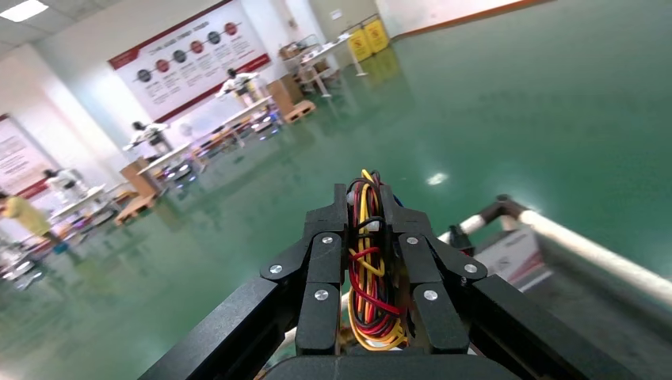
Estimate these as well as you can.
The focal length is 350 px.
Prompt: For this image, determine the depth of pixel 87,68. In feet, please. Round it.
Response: approx. 24ft

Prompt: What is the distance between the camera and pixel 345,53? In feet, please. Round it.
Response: approx. 30ft

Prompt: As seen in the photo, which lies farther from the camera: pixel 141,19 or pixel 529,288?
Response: pixel 141,19

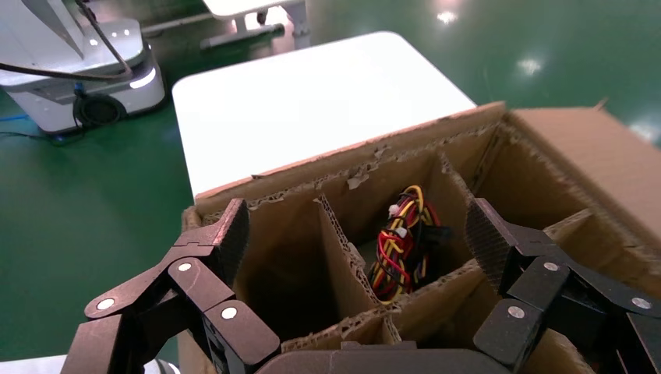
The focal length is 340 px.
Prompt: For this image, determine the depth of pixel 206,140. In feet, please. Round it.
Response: approx. 2ft

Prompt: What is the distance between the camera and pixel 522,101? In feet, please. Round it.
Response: approx. 6ft

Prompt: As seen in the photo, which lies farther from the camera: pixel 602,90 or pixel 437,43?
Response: pixel 437,43

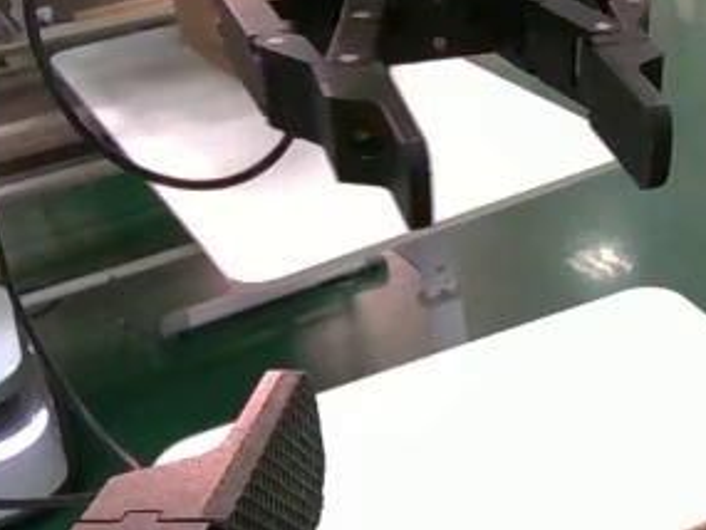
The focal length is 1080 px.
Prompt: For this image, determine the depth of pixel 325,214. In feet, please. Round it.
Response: approx. 5ft

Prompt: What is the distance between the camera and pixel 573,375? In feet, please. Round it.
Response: approx. 4ft

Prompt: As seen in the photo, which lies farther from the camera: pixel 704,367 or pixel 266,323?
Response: pixel 266,323

